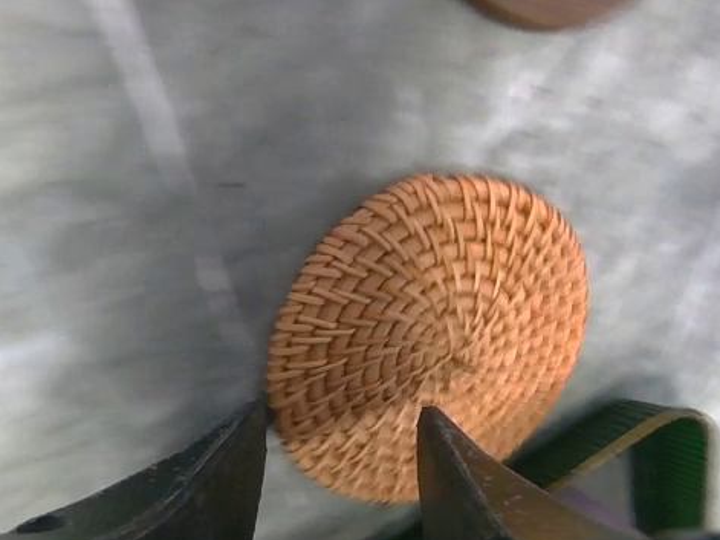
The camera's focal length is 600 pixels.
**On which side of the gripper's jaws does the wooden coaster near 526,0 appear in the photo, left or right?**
right

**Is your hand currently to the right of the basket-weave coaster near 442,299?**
no

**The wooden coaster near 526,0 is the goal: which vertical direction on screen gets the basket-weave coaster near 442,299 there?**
up

